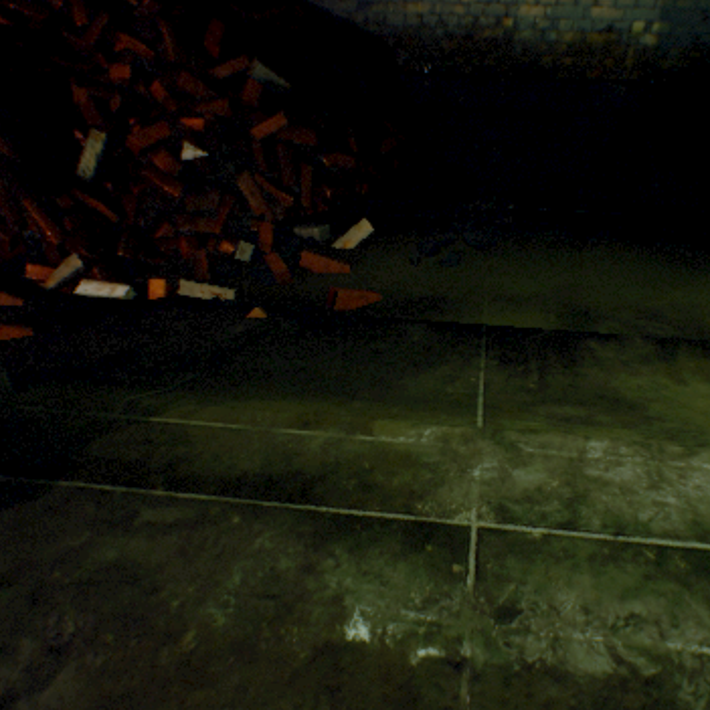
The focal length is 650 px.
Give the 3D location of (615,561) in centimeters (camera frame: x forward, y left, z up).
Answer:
(169, -72, -57)

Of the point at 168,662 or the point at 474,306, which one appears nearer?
the point at 168,662

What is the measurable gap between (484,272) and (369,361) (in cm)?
141

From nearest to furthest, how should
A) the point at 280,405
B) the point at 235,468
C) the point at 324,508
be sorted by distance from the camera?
the point at 324,508 → the point at 235,468 → the point at 280,405

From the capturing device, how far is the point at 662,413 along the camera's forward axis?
255cm

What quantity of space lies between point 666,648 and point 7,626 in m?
1.63

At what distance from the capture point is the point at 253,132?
15.5 feet

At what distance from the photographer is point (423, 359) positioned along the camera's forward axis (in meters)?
3.09

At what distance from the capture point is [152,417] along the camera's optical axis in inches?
91.0

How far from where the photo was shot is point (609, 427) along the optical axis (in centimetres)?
233

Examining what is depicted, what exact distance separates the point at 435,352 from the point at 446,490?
1.27 meters

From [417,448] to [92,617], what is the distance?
102 centimetres

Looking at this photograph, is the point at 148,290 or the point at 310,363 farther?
the point at 148,290

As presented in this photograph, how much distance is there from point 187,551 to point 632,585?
120 centimetres

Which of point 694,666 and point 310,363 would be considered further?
point 310,363

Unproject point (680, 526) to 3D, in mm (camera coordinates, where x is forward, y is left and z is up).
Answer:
(1771, -943, -498)

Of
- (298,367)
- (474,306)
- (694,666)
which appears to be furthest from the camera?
(474,306)

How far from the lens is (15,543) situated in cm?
189

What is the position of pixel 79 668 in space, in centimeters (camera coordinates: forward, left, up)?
(163, 66, -76)

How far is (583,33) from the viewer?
5221 millimetres

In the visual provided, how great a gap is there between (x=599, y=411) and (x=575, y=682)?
1323 millimetres

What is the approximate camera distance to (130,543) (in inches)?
73.3

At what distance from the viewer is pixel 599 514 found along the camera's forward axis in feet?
6.00
